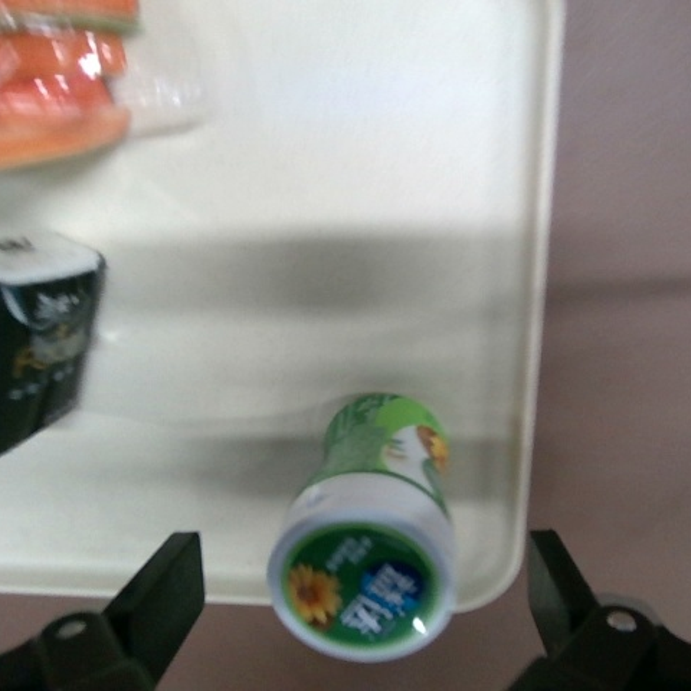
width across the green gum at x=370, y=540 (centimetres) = 5
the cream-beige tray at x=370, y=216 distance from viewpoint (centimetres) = 21
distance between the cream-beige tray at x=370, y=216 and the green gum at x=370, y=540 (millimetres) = 115
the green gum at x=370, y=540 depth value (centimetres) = 15
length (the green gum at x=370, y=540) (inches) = 4
